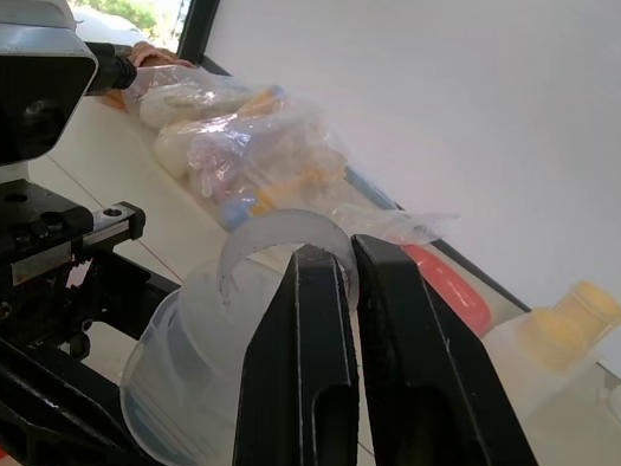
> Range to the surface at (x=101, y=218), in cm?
Close to 15.4 cm.
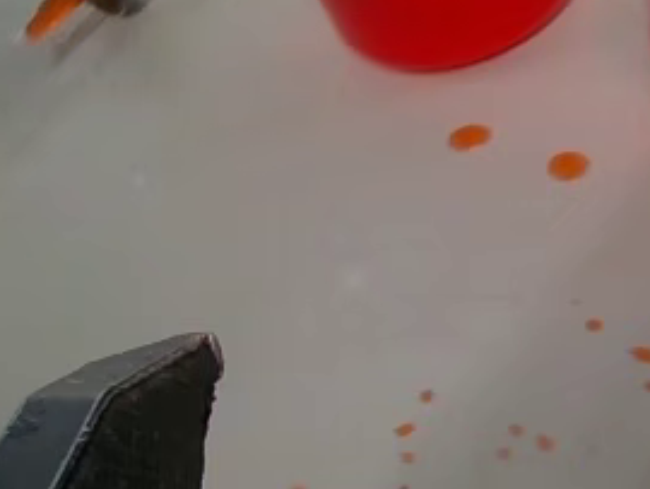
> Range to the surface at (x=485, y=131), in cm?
Close to 25.9 cm.
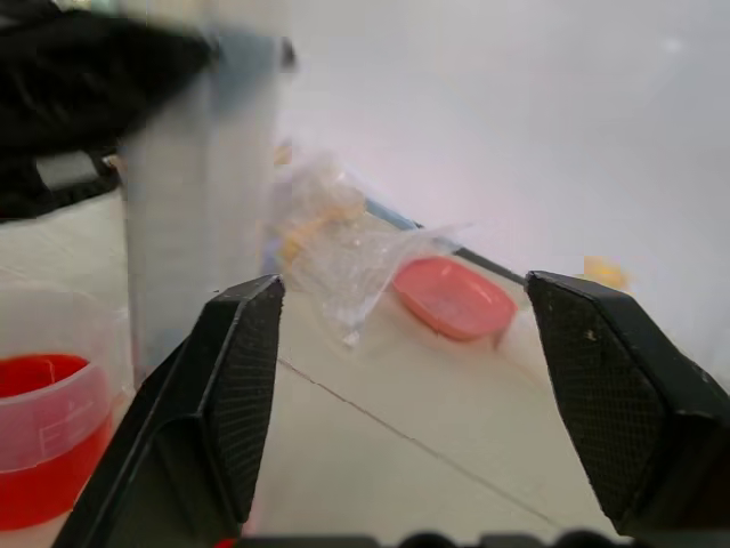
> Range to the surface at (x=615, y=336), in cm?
Close to 6.8 cm.
